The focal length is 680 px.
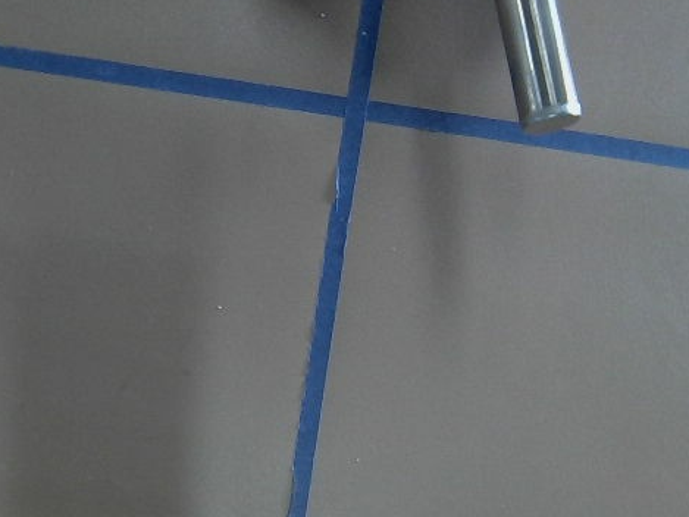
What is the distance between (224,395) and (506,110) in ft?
0.644

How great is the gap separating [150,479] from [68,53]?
0.210 m

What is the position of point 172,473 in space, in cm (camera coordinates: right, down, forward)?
(-8.4, 10.6, 32.7)

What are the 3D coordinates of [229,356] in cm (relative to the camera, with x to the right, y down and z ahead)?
(-5.6, 4.8, 32.9)

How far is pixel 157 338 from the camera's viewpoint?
1.068ft

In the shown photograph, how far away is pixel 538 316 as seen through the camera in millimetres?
343

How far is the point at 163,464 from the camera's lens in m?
0.326

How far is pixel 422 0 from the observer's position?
33.5 centimetres

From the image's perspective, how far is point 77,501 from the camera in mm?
322

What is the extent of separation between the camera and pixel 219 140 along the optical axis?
1.073 feet

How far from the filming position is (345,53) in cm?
33.2

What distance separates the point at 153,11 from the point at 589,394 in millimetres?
284

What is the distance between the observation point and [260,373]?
1.083 feet

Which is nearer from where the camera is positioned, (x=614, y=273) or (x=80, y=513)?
(x=80, y=513)

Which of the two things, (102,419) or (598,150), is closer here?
(102,419)

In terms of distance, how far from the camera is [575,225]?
1.129ft

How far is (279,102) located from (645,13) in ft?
0.606

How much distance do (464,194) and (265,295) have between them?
0.360 feet

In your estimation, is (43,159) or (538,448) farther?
(538,448)

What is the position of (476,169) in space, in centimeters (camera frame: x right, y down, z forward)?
(6.4, -4.3, 33.9)

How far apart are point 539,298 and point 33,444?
25.9cm
